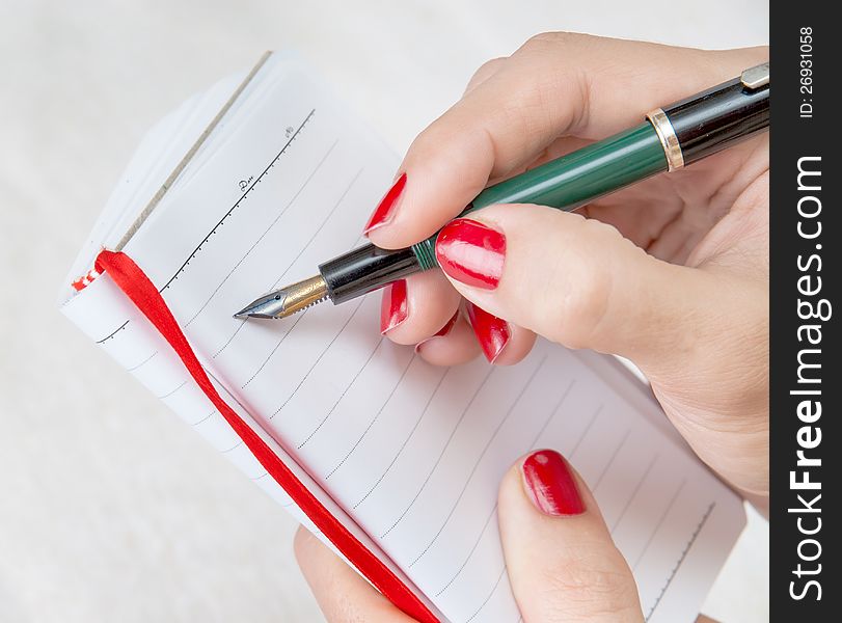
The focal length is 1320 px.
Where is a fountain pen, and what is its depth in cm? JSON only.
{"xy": [554, 187], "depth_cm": 25.5}
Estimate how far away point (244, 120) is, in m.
0.27
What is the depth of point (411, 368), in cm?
28.1
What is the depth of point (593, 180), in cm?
25.6
